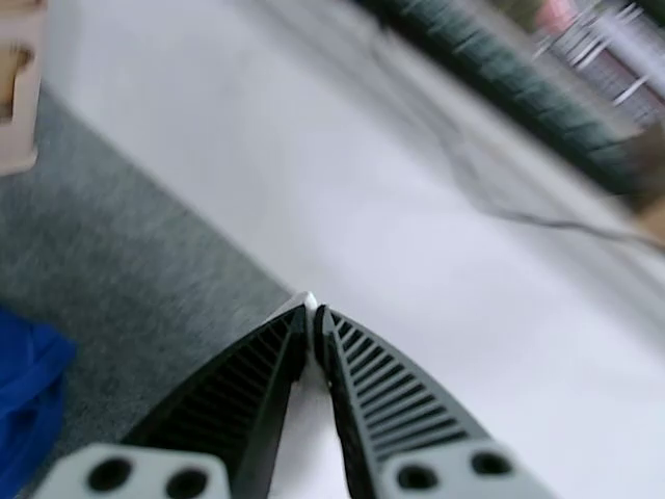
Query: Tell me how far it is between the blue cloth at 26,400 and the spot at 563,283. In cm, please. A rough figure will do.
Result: about 37 cm
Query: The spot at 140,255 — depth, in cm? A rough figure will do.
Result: about 41 cm
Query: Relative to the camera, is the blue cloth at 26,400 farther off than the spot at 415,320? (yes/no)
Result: no
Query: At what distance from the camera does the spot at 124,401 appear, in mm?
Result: about 333 mm
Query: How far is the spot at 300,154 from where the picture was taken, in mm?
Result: about 396 mm
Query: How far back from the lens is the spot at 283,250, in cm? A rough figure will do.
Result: about 45 cm
